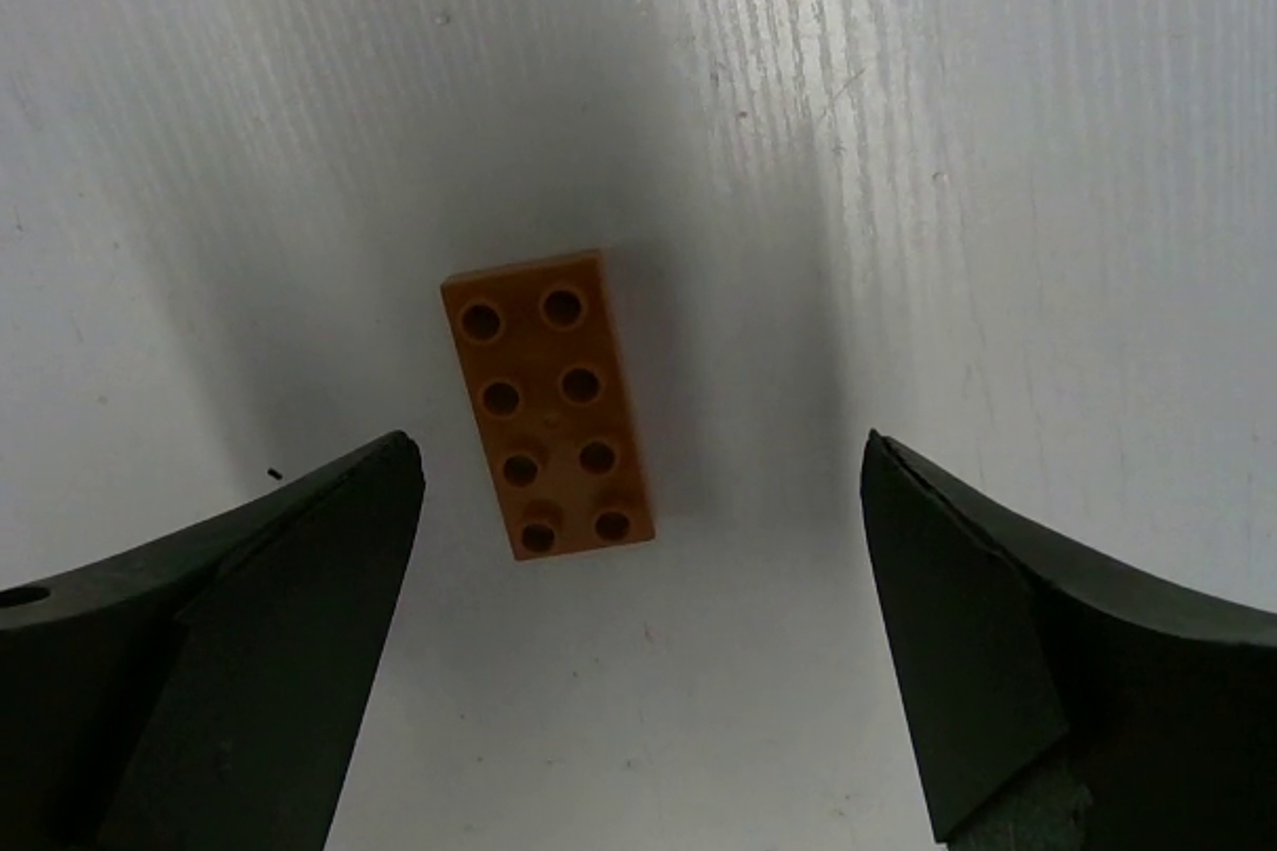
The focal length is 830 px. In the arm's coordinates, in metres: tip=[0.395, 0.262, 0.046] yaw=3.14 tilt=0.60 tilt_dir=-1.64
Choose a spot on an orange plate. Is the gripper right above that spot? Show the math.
Orange plate: pixel (532, 325)
Spot straight below the gripper: (640, 411)
Gap right in the picture ≈ -0.022 m
Gap up in the picture ≈ 0.019 m
Picture right, in the arm's axes = (cos(yaw), sin(yaw)) = (cos(3.14), sin(3.14)) = (-1.000, 0.002)
Picture up, in the arm's axes = (-sin(yaw), cos(yaw)) = (-0.002, -1.000)
Move = gap right * picture right + gap up * picture up = -0.022 * (-1.000, 0.002) + 0.019 * (-0.002, -1.000) = (0.022, -0.019) m
Goal = tip + move = (0.395, 0.262) + (0.022, -0.019) = (0.417, 0.243) m
Length of the move = sqrt(0.022^2 + (-0.019)^2) = 0.029 m
Lined up (within 0.02 m)? 0.029 >= 0.02, so no
